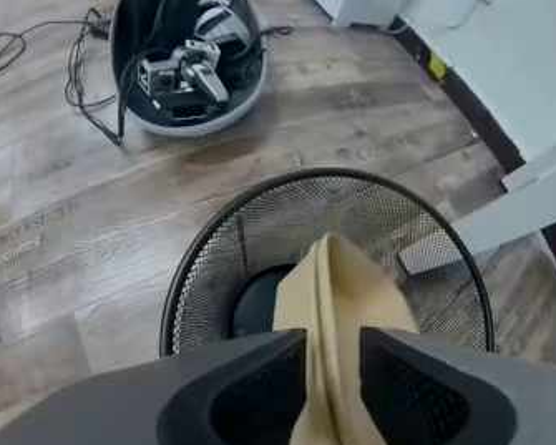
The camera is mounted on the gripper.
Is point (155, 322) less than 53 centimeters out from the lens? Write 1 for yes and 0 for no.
1
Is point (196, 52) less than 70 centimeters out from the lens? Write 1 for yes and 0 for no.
1
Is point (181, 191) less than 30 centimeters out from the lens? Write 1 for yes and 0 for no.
0
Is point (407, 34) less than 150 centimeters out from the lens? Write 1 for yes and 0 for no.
1
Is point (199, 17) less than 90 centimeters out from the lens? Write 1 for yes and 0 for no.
1
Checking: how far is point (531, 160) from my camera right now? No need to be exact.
50 centimeters
